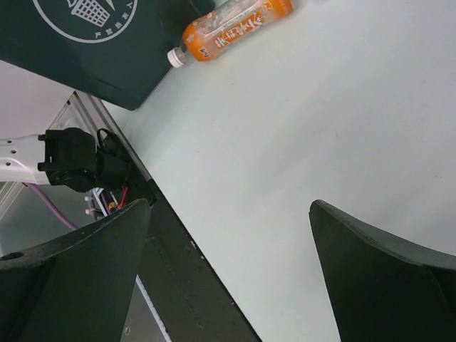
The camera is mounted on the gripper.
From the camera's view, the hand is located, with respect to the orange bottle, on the right.
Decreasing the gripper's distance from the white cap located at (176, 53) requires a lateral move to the left.
